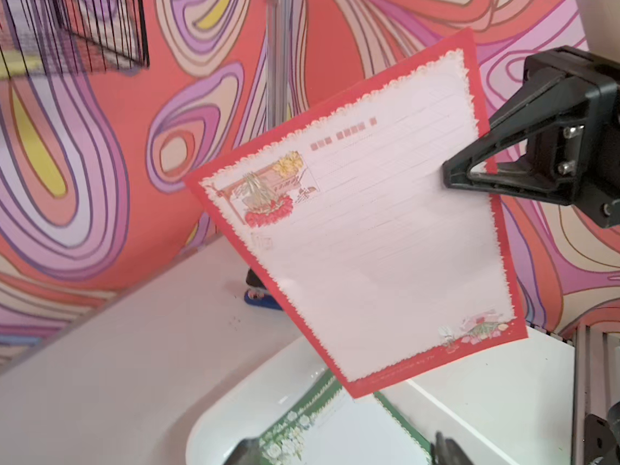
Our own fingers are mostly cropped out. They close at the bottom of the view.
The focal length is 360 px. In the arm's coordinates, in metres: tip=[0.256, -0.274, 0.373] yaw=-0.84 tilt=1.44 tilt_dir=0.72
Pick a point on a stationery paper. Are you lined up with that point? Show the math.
Stationery paper: at (380, 255)
Going straight down, the gripper lands: below the picture
Offset right in the picture ~ 0.030 m
Offset up in the picture ~ 0.158 m
Picture right, in the arm's axes = (cos(yaw), sin(yaw)) = (cos(-0.84), sin(-0.84)) = (0.667, -0.745)
Picture up, in the arm's axes = (-sin(yaw), cos(yaw)) = (0.745, 0.667)
Move = offset right * picture right + offset up * picture up = 0.030 * (0.667, -0.745) + 0.158 * (0.745, 0.667) = (0.138, 0.083) m
Goal = tip + move = (0.256, -0.274) + (0.138, 0.083) = (0.394, -0.191) m
Distance to move = sqrt(0.138**2 + 0.083**2) = 0.161 m
Lined up (within 0.02 m)? 0.161 >= 0.02, so no
